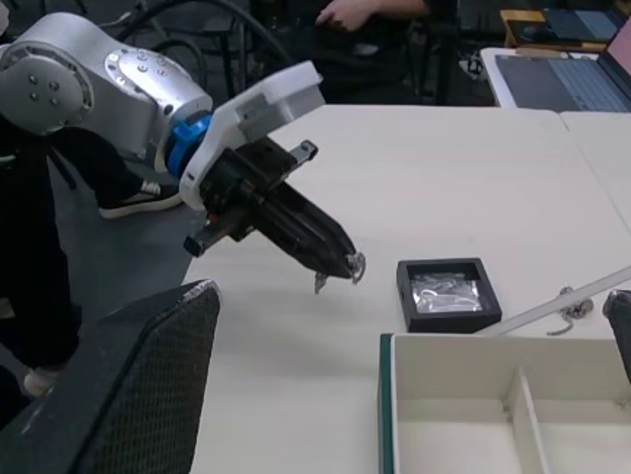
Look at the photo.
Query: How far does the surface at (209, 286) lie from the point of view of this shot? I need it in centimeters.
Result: Around 10.2 centimeters.
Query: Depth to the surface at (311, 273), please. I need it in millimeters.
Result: Around 462 millimeters.
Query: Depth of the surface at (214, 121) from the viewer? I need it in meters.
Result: Around 0.330 meters.
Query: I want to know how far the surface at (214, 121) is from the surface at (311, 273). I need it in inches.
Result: Around 6.7 inches.
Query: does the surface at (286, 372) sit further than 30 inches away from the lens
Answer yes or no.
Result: No.
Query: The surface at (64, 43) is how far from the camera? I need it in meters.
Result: Around 0.345 meters.
